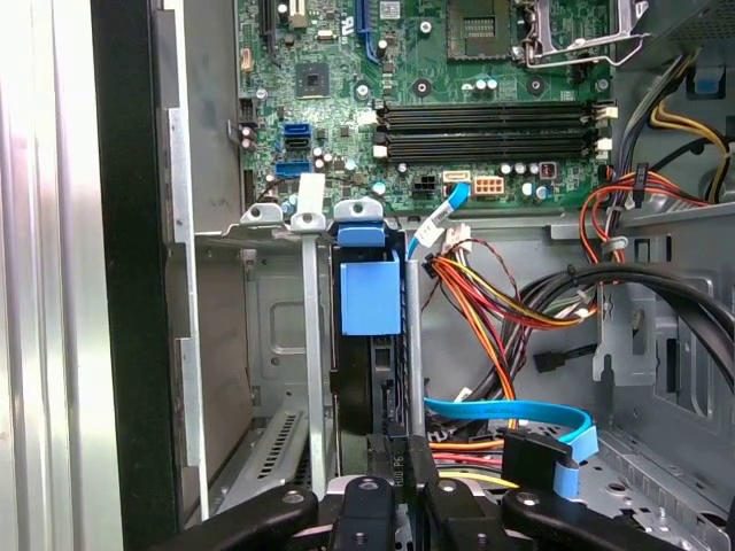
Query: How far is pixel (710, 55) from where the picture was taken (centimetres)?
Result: 29.3
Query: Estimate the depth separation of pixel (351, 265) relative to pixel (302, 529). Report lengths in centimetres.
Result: 6.4
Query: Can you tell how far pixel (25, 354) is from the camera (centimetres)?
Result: 32.4
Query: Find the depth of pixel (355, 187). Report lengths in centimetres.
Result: 30.1
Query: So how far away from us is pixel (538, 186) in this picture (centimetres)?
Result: 30.1
